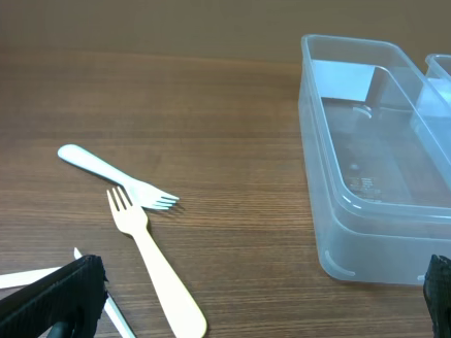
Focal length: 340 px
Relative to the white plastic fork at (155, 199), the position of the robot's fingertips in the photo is lower.
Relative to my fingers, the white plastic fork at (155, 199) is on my left.
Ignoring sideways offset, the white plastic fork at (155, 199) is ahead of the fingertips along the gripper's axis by 0.196 meters.
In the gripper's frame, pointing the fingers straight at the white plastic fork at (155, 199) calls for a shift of 0.106 meters to the left and 0.108 meters down.
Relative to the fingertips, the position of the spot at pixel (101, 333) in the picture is lower.
